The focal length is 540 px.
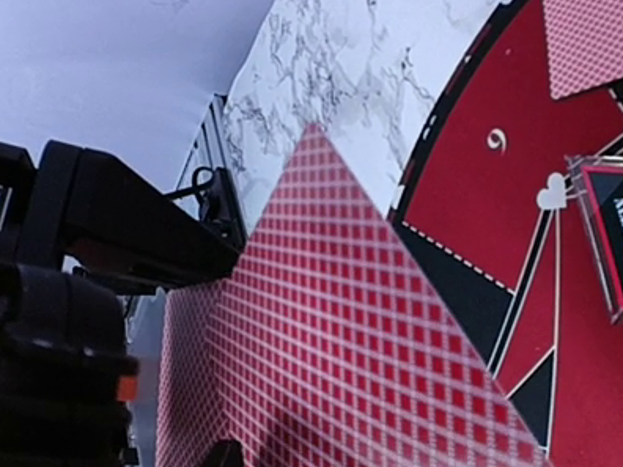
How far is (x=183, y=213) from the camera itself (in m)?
0.134

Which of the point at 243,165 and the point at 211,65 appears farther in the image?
the point at 211,65

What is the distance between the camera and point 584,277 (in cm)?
19.3

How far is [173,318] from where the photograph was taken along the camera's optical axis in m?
0.166

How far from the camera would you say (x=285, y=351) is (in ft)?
0.358

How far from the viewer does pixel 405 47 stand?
1.037 feet

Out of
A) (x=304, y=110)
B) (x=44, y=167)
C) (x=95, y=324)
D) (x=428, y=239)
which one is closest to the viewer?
(x=95, y=324)

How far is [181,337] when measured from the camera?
0.515 ft

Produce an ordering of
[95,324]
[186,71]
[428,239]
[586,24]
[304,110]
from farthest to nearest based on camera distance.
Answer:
[186,71]
[304,110]
[428,239]
[586,24]
[95,324]

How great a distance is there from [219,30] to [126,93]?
0.446 ft

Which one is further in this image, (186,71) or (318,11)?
(186,71)

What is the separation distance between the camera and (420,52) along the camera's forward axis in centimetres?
30.2

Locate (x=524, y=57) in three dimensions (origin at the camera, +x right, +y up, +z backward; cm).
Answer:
(9.9, 8.1, -23.0)

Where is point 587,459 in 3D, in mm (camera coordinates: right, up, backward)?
(104, -89, -178)

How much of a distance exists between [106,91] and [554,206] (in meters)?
0.541

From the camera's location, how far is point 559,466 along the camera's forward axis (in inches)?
7.46

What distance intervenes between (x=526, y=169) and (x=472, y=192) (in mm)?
34

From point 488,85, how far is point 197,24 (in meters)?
0.410

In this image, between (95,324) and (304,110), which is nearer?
(95,324)

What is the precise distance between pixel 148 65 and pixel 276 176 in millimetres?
254

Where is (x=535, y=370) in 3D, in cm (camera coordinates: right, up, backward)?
(9.2, -5.8, -20.8)

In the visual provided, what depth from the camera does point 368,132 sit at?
34.1 cm

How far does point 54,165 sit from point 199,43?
20.04 inches
